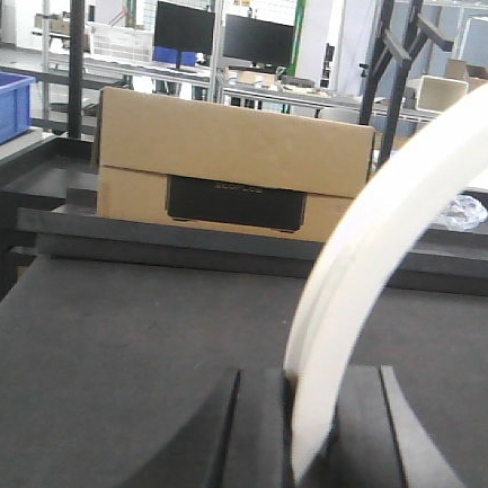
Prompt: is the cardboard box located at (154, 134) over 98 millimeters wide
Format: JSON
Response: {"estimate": true}

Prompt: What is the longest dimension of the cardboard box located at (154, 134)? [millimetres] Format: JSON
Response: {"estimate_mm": 442}

